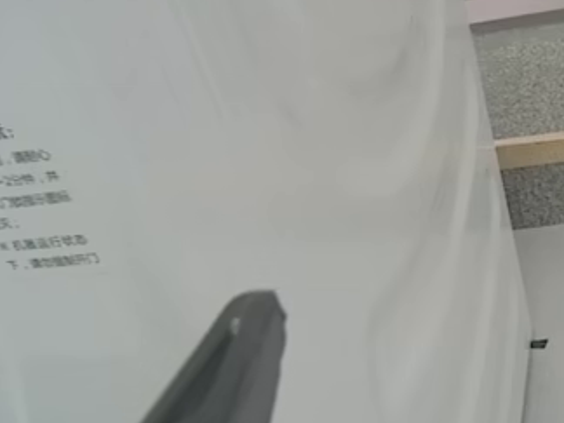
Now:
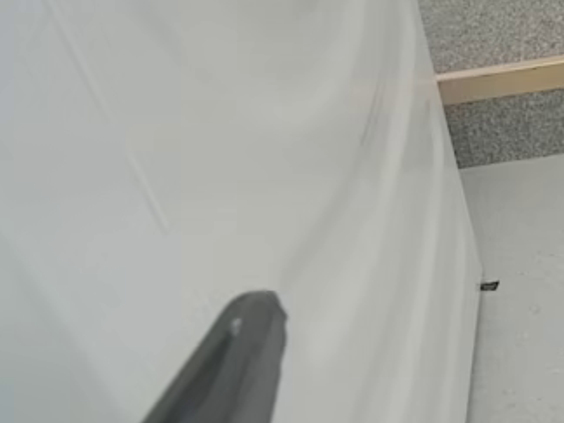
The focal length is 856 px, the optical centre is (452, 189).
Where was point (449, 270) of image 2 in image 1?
[504, 326]
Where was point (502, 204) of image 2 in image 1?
[552, 265]
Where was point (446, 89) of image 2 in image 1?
[502, 154]
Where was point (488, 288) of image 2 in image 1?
[538, 345]
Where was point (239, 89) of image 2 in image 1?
[341, 159]
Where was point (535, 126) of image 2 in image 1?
out of view
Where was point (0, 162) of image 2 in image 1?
[176, 220]
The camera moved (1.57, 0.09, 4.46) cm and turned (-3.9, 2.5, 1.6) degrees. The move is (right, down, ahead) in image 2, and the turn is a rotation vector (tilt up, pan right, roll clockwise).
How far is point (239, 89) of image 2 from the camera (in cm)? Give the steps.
Same point in image 1: (341, 159)
Lens distortion: small
Without the rotation = (341, 159) rotated by (3.9, -2.5, -1.6) degrees = (301, 104)
Disparity in x = 301 - 239 = 62 px
Pixels from centre = 301 - 452 = -151 px
Depth = (focal length * move right - pixels from centre * move ahead) / disparity = (856 * 1.57 - (-151) * 4.46) / 62 = (1343.92 - (-673.46)) / 62 = 2017.38 / 62 = 32.5 cm
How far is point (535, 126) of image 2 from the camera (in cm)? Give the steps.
Same point in image 1: out of view, so can't triangulate
Estimated depth ≈ 93.4 cm
